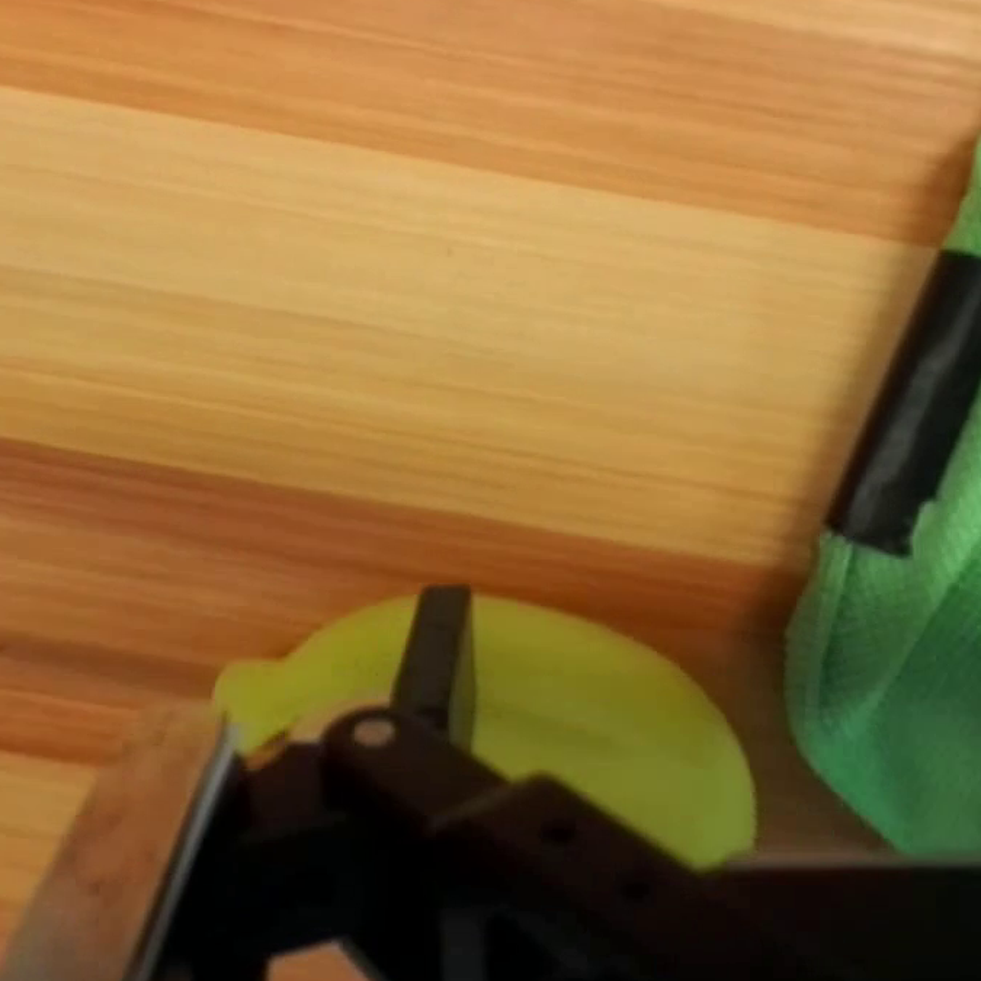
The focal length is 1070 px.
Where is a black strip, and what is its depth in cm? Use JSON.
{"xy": [929, 401], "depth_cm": 18.0}
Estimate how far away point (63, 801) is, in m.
0.210
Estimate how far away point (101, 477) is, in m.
0.199
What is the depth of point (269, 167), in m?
0.187
